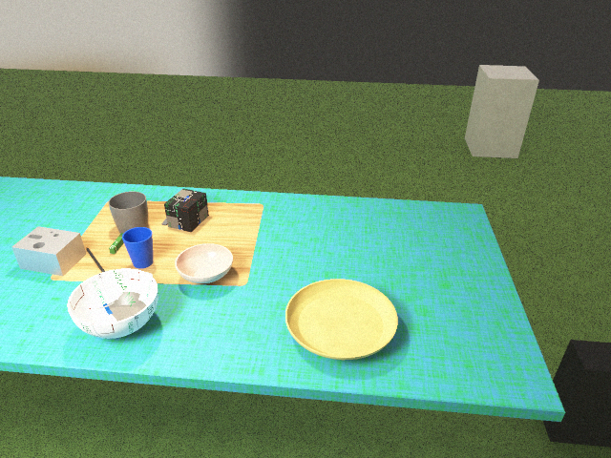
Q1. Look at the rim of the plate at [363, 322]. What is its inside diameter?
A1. about 22 centimeters

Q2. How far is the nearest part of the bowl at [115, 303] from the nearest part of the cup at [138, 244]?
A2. about 8 centimeters

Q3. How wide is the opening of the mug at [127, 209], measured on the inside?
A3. about 9 centimeters

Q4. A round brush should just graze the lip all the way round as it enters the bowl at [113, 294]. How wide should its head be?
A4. about 16 centimeters

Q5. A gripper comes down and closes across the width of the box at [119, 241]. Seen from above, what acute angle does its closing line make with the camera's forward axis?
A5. about 82 degrees

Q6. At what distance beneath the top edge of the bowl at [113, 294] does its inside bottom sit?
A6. about 7 centimeters

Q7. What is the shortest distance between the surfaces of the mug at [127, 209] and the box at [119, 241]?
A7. about 1 centimeter

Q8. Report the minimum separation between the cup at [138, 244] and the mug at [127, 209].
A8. about 8 centimeters

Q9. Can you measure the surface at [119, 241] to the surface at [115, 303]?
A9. about 23 centimeters

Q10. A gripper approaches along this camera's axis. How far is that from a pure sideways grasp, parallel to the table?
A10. about 33 degrees

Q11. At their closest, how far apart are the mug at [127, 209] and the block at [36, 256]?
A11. about 10 centimeters

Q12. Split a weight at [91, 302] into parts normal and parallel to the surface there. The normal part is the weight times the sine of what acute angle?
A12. about 34 degrees

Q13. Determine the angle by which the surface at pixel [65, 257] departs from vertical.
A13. about 0 degrees

